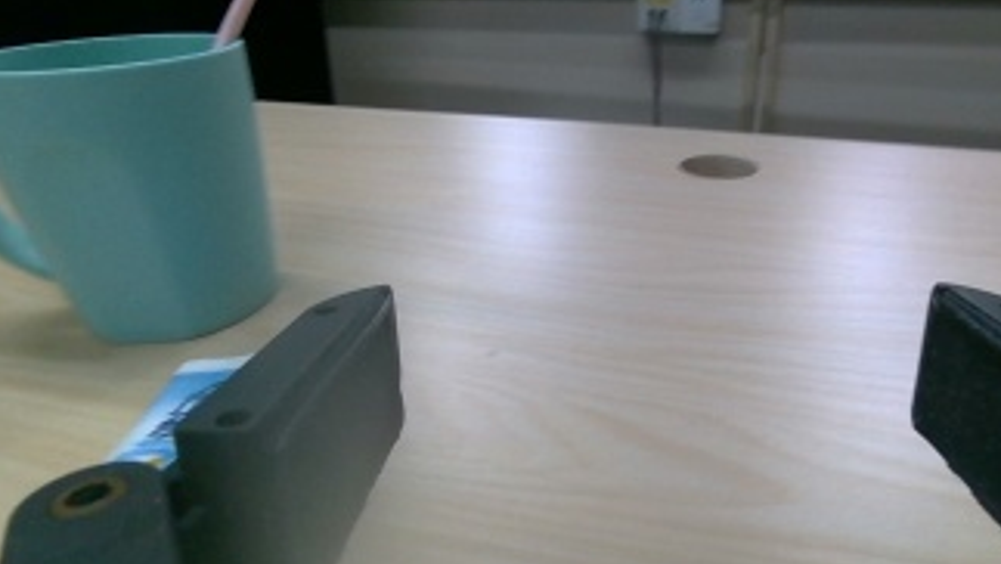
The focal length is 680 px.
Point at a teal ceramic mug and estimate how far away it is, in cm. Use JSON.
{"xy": [110, 119], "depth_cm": 20.7}
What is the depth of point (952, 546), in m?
0.164
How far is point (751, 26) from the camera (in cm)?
137.3
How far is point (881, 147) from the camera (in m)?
0.457
